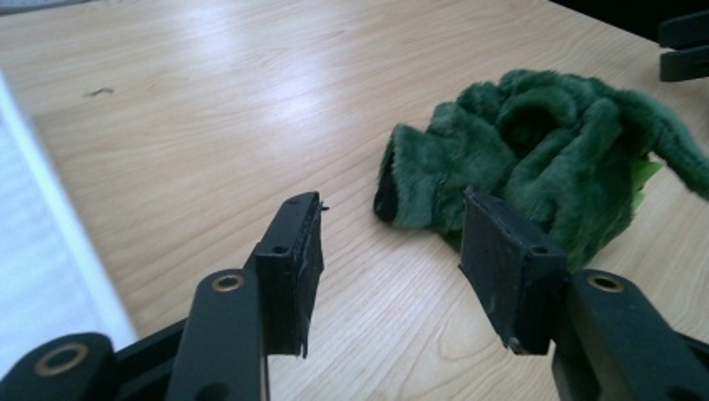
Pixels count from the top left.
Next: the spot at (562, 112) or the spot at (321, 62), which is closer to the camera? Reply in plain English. The spot at (562, 112) is the nearer one.
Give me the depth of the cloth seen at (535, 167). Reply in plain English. Its depth is about 17.2 centimetres.
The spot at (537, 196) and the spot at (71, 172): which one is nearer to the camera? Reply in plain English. Closer: the spot at (537, 196)
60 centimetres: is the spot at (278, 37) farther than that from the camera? Nope
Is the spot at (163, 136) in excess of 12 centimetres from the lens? Yep
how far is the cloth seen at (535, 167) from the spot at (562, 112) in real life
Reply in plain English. 2.8 centimetres or so.
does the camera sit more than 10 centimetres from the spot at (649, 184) Yep
